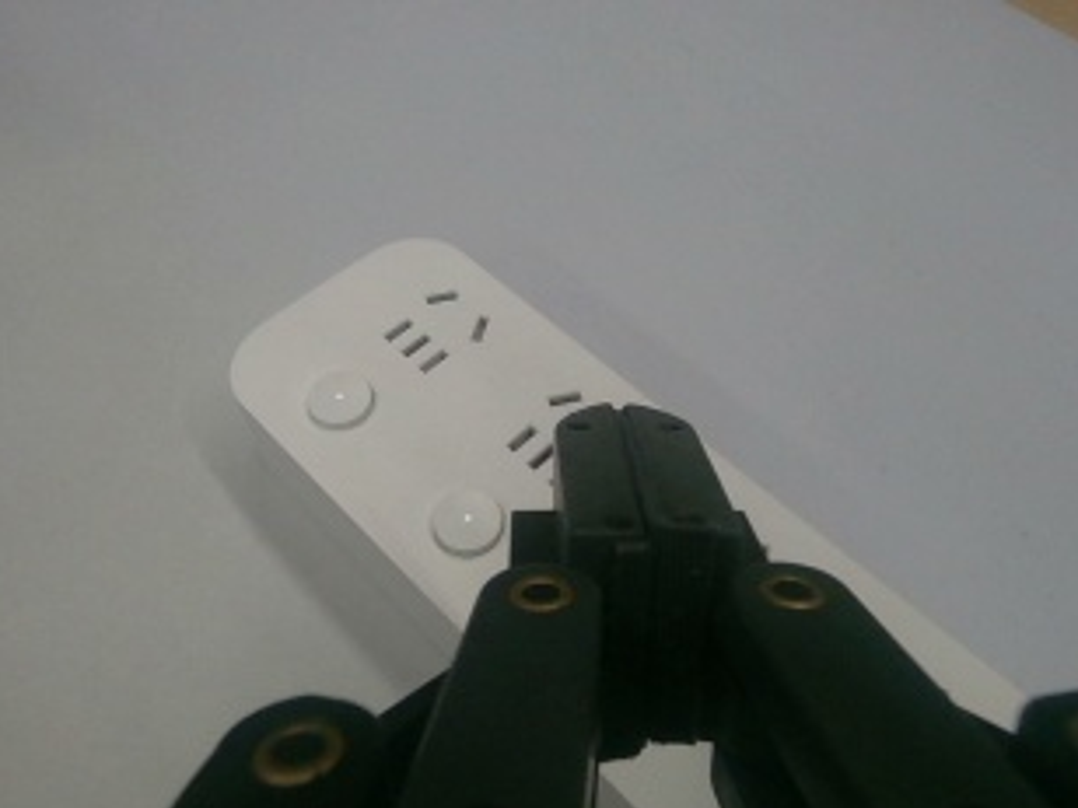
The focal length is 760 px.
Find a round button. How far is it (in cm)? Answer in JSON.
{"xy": [467, 515], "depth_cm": 15.8}
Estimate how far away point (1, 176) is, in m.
0.250
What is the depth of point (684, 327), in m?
0.229
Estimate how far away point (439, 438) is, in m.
0.169
